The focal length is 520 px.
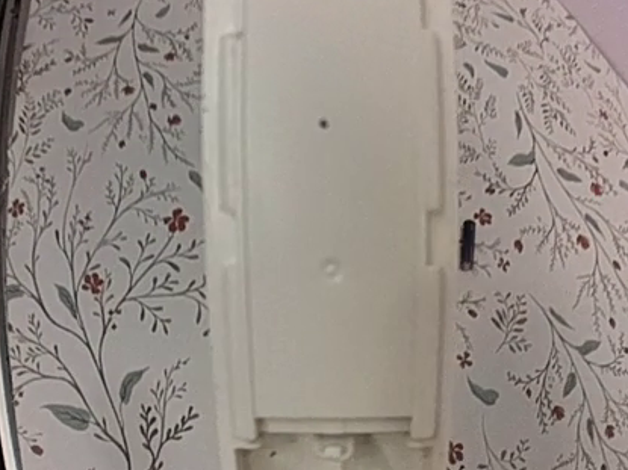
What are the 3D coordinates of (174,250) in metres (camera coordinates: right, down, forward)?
(-0.099, 0.011, 0.360)

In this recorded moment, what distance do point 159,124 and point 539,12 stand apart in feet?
1.730

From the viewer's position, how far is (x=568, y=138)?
493 mm

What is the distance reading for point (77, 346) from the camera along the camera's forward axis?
1.027 feet

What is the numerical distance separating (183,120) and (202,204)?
0.282 ft

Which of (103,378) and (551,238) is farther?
(551,238)

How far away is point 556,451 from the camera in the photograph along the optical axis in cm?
32.9

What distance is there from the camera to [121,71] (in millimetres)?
435

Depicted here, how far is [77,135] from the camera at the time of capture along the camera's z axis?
0.393 meters

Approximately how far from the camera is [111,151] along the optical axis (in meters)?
0.391

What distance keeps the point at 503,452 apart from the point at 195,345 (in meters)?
0.224

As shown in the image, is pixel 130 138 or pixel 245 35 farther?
pixel 130 138

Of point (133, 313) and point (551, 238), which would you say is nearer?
point (133, 313)

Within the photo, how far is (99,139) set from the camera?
394 mm

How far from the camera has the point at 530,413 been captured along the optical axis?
34.1cm

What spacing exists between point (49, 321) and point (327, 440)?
315 mm

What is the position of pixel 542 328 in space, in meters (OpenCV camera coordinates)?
(0.180, 0.076, 0.377)

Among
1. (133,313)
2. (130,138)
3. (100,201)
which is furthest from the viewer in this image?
(130,138)

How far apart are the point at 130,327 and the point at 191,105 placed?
0.201m

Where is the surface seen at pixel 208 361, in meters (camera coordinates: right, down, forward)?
(-0.069, 0.083, 0.326)

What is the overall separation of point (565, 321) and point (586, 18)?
0.469 metres

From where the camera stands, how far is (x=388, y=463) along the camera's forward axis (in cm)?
6.3

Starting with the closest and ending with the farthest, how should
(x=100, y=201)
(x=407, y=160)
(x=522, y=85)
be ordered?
(x=407, y=160) < (x=100, y=201) < (x=522, y=85)
